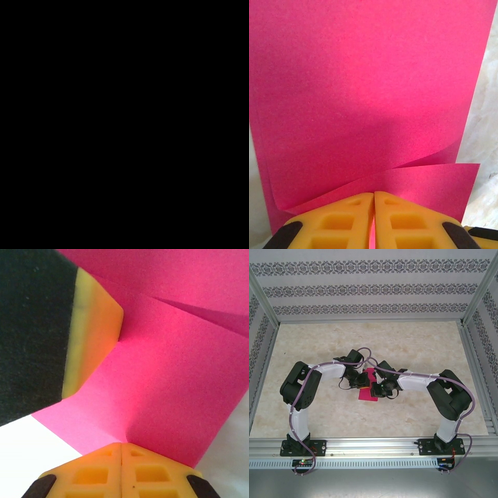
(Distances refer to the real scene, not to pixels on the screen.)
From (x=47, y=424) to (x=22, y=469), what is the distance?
0.211 ft

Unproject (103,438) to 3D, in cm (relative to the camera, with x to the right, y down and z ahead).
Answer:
(-1.1, 3.4, 10.5)

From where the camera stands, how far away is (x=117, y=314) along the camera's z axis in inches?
2.87

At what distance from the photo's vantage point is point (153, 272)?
0.243ft

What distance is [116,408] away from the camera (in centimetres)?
9.6

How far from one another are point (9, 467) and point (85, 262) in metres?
0.171

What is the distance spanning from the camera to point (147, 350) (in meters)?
0.082

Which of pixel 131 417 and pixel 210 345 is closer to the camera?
pixel 210 345

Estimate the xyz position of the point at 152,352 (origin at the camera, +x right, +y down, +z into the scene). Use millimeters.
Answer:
(11, -8, 81)

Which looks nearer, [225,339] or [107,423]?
[225,339]

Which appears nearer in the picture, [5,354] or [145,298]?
[5,354]

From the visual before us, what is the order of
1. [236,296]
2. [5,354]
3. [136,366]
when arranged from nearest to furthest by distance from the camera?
[5,354]
[236,296]
[136,366]

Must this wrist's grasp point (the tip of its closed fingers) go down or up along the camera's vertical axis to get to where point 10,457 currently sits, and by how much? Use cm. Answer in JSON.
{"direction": "down", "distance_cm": 3.2}

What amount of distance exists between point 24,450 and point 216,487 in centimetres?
13.2

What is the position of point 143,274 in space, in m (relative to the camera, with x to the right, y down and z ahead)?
(0.007, -0.037, 0.076)

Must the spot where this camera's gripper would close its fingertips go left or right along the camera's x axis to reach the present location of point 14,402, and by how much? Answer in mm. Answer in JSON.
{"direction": "left", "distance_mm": 23}

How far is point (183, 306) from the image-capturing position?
7.2 cm

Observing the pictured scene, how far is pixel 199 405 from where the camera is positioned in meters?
0.077

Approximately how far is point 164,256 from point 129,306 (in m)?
0.021

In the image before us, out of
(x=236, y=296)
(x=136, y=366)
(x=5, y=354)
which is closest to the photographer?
(x=5, y=354)

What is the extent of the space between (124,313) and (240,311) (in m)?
0.041

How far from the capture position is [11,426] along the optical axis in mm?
149

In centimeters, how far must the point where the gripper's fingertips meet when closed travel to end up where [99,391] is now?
3.0

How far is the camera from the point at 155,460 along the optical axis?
72 mm

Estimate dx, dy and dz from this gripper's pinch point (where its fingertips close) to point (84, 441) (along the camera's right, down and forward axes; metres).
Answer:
(-0.022, 0.001, 0.020)

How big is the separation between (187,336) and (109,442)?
6.4 cm

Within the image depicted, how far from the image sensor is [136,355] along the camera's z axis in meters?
0.085
